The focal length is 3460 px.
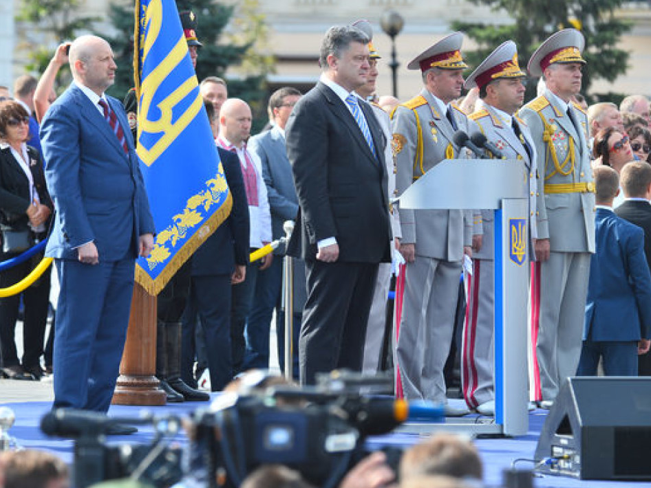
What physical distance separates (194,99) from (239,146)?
11.0ft

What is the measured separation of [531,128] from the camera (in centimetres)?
1960

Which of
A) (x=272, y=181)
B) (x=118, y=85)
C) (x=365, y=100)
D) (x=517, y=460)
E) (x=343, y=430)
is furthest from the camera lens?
(x=118, y=85)

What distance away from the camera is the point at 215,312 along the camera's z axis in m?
20.8

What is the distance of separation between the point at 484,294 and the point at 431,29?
61134 millimetres

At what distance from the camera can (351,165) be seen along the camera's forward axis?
17.1 m

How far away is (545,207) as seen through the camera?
1943 cm

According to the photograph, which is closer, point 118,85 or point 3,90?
point 3,90

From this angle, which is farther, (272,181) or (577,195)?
(272,181)

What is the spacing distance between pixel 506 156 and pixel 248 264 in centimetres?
325

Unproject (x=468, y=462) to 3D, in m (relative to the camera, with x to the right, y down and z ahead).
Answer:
(0.39, 0.60, 9.43)

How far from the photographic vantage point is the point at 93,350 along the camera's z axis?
55.0ft

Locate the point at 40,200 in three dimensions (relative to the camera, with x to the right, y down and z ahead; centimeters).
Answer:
(-192, -29, 2335)

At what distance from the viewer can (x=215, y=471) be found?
9636 millimetres

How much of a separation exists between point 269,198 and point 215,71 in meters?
41.8

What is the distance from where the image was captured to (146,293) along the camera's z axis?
19.1m

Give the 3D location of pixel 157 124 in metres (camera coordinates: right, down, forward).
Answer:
(-0.93, -0.66, 19.23)

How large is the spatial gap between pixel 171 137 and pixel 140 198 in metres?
2.39

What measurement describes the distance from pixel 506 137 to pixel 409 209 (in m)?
1.31

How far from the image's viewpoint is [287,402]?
9.74 metres

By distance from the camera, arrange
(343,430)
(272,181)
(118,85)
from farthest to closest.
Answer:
(118,85) > (272,181) > (343,430)

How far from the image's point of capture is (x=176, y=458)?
32.4 feet
